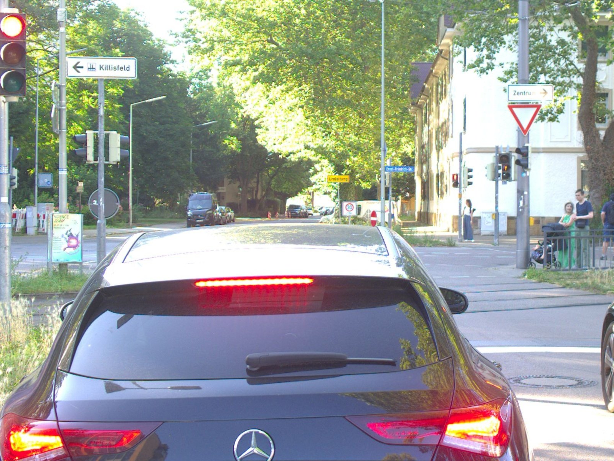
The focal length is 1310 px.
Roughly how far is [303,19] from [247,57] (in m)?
7.13

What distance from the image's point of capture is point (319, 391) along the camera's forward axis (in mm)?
3829

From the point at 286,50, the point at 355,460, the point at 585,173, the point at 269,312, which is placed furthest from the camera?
the point at 286,50

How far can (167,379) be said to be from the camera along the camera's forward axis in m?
3.81

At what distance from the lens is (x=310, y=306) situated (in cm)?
406

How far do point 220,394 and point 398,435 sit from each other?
0.52m

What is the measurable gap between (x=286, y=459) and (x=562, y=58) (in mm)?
45260

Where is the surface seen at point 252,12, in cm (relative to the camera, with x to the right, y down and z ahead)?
(-257, -1021, 6213)

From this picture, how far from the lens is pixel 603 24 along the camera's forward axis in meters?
47.8

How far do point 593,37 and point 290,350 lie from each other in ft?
152

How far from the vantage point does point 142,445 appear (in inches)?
143

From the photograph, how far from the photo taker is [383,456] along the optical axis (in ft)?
11.8

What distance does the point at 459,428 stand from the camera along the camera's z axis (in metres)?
3.77

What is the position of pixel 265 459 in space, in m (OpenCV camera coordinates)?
(-0.11, 0.62, 3.59)

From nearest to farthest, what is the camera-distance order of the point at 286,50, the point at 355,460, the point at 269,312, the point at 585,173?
the point at 355,460, the point at 269,312, the point at 585,173, the point at 286,50

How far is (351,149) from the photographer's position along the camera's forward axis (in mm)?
62635

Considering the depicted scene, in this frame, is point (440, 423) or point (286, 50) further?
point (286, 50)

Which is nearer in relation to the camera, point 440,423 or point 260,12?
point 440,423

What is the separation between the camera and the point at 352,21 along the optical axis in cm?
6439

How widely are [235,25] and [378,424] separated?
63.0 meters

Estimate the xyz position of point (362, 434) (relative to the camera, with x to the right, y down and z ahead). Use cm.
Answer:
(15, 56, 361)

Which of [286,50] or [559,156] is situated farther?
[286,50]

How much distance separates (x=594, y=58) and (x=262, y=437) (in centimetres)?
4556
